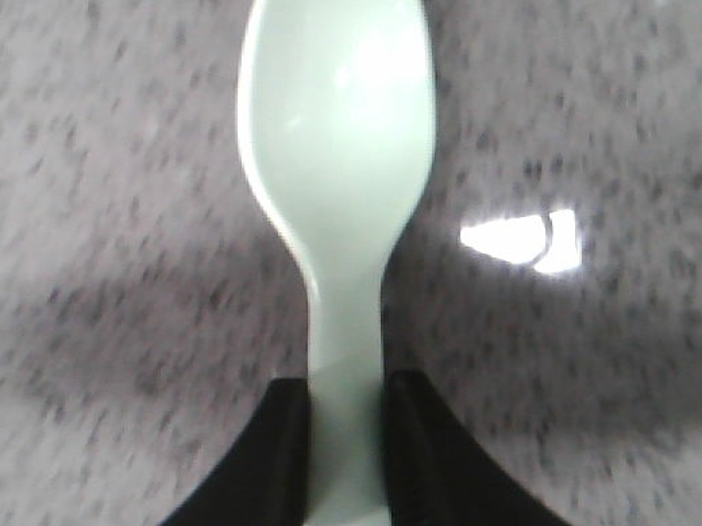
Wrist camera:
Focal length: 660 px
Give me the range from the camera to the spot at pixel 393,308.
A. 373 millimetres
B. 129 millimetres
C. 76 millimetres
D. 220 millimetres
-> B
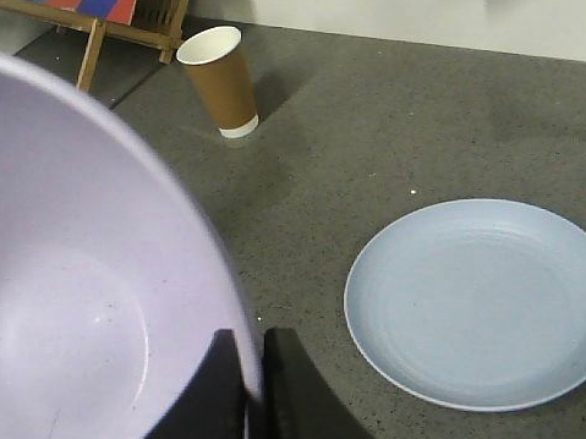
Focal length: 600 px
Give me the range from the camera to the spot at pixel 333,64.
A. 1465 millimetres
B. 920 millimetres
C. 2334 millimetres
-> B
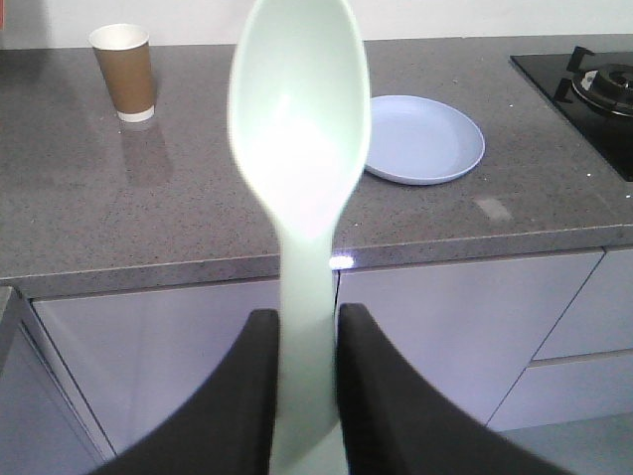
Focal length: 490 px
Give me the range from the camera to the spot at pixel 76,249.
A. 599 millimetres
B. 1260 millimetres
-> A
